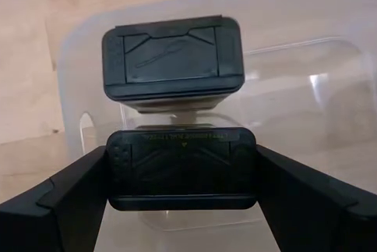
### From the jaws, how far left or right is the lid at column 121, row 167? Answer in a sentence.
Compared with the fingertips, the lid at column 121, row 167 sits off to the side by 2.2 centimetres to the left.

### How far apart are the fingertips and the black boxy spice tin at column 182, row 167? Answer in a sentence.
Right now, the black boxy spice tin at column 182, row 167 is 1.8 centimetres from the gripper tips.

